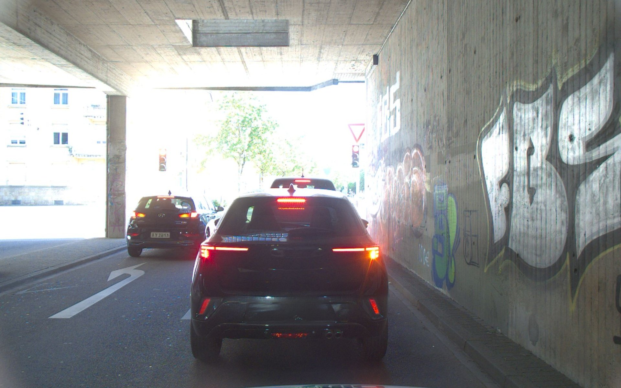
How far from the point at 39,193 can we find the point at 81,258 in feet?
134

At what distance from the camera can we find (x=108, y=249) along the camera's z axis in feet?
41.7

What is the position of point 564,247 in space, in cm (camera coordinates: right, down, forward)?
(206, 44, 431)

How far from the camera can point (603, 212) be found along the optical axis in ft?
12.3

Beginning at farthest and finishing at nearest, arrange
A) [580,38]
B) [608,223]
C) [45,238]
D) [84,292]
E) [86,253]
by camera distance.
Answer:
1. [45,238]
2. [86,253]
3. [84,292]
4. [580,38]
5. [608,223]

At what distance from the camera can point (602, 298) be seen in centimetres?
377

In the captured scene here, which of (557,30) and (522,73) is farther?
(522,73)

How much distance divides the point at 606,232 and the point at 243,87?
14.9m

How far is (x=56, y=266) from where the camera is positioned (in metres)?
9.80

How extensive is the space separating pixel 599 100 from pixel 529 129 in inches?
43.3

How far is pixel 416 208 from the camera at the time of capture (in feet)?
31.1

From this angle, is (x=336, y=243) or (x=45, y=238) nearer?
(x=336, y=243)

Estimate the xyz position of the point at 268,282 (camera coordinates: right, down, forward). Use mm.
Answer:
(-389, 721, 4319)

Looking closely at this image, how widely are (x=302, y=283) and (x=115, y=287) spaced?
4.97m

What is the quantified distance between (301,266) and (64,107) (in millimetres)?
49084

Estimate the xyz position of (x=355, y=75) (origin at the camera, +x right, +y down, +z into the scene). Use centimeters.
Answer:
(122, -336, 1596)

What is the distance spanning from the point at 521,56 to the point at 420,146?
4.15 meters

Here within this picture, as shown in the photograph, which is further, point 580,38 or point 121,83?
point 121,83

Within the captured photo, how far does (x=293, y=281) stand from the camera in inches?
169

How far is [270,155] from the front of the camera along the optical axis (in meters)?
60.2

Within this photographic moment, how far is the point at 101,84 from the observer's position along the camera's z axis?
13.7 m

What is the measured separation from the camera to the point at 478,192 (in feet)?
20.8

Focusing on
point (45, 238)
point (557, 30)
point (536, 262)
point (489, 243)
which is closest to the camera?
point (557, 30)
